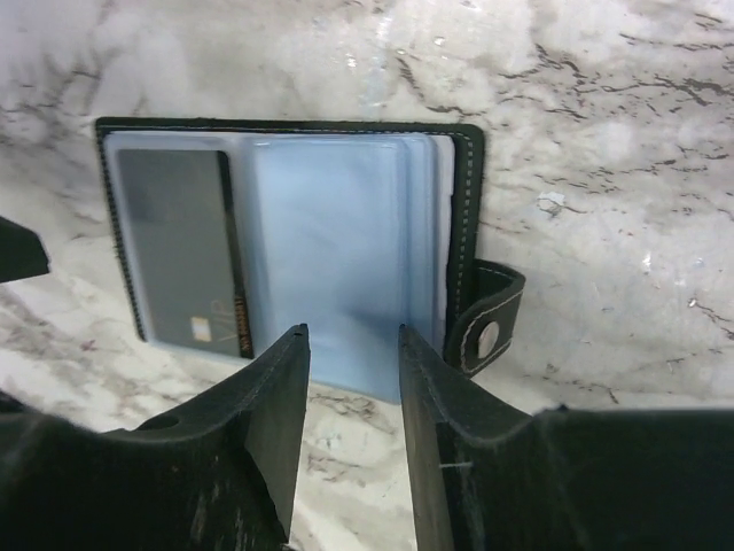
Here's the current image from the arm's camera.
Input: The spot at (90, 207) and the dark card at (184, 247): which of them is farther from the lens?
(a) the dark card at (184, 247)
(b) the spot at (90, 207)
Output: (b) the spot at (90, 207)
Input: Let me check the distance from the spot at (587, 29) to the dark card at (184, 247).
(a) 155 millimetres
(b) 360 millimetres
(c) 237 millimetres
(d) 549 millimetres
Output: (a) 155 millimetres
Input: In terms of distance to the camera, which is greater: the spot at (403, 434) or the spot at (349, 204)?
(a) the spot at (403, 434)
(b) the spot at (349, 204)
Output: (a) the spot at (403, 434)
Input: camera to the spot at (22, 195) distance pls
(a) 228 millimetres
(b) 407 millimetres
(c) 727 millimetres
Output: (a) 228 millimetres
